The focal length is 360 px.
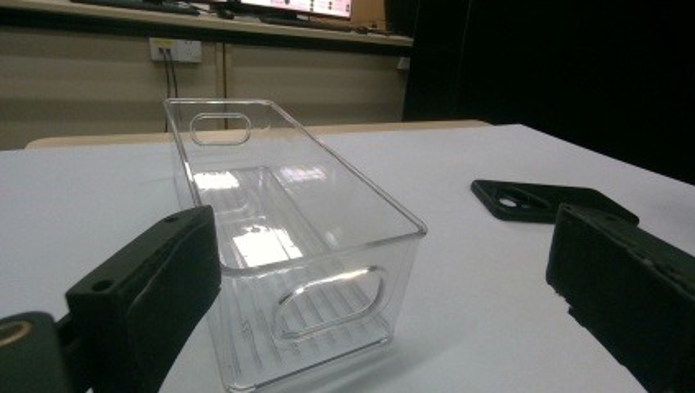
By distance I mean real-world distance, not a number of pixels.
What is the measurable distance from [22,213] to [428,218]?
336mm

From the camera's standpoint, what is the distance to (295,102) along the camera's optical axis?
172.3cm

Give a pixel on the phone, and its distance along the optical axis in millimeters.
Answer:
(546, 200), 381 millimeters

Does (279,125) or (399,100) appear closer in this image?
(279,125)

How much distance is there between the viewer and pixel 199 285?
80 mm

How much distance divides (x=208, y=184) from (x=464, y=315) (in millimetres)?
256

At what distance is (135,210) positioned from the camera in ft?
0.97

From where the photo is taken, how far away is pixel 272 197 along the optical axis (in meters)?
0.34

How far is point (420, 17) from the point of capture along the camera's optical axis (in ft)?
4.71

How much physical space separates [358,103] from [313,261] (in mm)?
1855

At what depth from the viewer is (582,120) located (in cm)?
108.6

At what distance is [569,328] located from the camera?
0.757 feet

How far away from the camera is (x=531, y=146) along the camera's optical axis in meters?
0.60

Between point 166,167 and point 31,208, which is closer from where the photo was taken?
point 31,208

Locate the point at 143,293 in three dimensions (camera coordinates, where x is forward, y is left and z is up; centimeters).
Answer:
(6.1, 3.6, -1.7)

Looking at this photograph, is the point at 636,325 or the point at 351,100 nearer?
the point at 636,325

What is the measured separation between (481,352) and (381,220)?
3.78 inches

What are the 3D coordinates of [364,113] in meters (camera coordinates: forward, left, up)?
(1.979, -0.091, 0.459)
